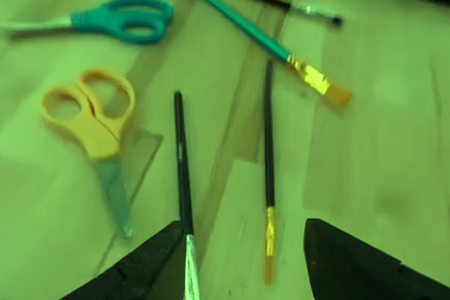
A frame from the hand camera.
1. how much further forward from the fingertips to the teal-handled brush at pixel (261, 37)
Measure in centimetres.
The teal-handled brush at pixel (261, 37): 20.0 cm.
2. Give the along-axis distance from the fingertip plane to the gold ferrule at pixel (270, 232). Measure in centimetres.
Around 6.5 cm forward.
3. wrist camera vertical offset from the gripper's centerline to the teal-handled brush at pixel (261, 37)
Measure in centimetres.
Move 6.0 cm up.
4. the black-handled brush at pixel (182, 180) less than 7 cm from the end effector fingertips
no
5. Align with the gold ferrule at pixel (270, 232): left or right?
From what I can see, right.
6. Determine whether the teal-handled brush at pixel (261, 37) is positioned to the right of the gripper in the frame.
yes
